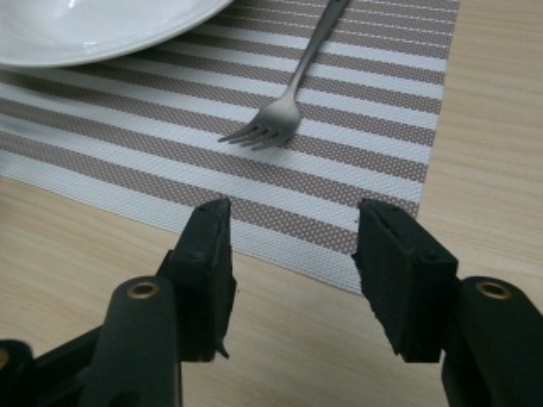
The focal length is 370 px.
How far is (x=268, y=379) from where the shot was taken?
131 mm

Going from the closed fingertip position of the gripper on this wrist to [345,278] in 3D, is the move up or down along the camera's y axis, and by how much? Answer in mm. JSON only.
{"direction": "down", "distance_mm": 24}

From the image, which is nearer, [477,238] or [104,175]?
[477,238]

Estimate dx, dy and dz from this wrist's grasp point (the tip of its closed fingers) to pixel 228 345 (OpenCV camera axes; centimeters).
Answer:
(-2.2, 4.7, 2.5)

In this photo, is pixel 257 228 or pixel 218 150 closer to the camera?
pixel 257 228

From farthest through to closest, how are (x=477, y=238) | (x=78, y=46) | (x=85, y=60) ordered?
(x=78, y=46), (x=85, y=60), (x=477, y=238)

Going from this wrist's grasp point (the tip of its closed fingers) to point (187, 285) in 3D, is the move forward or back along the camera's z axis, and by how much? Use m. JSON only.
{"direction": "back", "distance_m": 0.042}

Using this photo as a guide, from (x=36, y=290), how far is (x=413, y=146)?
0.18 m

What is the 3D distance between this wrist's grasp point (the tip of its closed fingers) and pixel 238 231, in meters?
0.06

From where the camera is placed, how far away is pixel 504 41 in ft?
0.71

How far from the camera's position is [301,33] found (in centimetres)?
23.7

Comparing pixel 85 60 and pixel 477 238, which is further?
pixel 85 60

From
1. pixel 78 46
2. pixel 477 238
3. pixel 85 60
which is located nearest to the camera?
pixel 477 238

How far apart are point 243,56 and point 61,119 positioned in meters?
0.11

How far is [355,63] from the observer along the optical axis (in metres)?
0.22

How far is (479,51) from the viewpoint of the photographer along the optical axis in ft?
0.70

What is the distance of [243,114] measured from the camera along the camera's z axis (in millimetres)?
201

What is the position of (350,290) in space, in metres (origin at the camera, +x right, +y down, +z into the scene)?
(0.031, 0.034, 0.145)

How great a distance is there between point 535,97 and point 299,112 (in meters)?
0.12

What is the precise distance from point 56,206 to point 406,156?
6.75 inches

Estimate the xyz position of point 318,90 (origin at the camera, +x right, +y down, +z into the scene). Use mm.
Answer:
(26, -63, 206)

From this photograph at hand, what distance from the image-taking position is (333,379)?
13.0 centimetres

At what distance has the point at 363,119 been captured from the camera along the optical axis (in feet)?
0.63

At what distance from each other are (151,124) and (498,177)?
17.5cm

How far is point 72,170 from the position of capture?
0.19 meters

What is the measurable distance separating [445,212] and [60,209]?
0.18 metres

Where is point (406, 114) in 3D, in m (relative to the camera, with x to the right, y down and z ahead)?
(0.070, -0.046, 0.192)
